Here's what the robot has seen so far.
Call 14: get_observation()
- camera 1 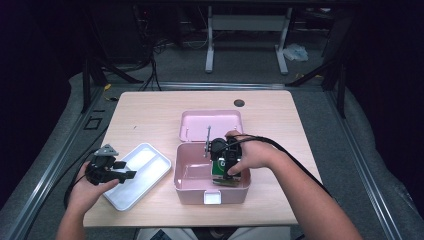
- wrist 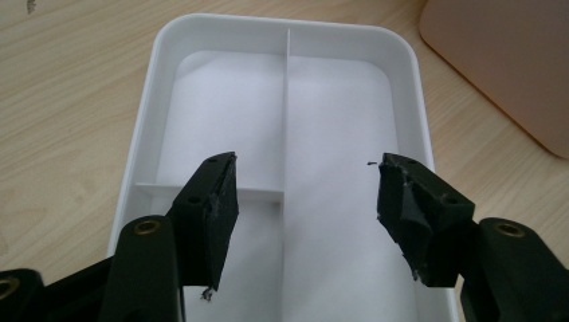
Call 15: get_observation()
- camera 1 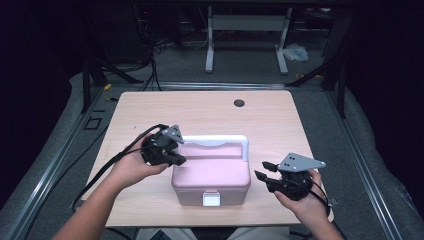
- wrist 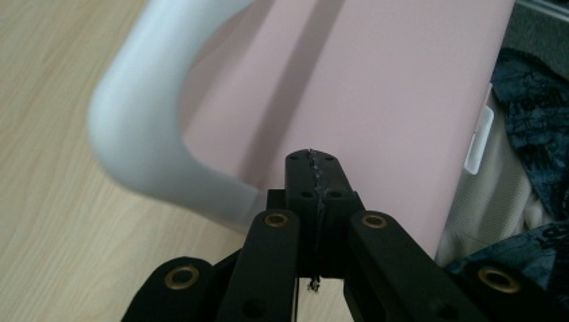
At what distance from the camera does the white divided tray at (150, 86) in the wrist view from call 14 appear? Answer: 16.6 centimetres
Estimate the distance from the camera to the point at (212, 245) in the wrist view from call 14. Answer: 7.6 centimetres
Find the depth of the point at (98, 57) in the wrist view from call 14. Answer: 19.7 centimetres
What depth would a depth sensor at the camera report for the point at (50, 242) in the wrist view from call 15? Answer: 27.4 centimetres
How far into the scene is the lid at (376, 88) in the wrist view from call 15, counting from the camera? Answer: 18.9 centimetres
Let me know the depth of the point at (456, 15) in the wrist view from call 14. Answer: 18.4 centimetres
